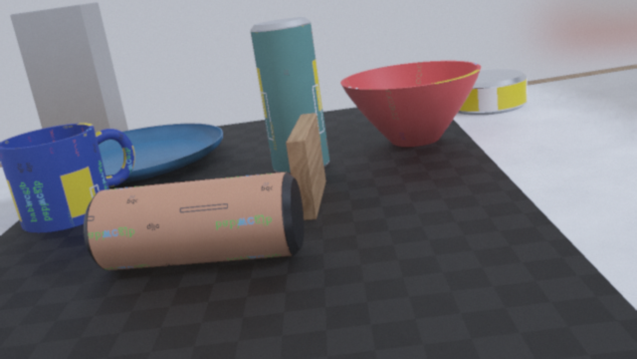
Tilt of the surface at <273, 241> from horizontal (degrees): 73°
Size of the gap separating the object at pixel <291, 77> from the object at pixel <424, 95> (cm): 2.8 centimeters
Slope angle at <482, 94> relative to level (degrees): 90°
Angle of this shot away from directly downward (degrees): 72°
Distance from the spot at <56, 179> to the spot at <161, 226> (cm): 16.2 centimeters
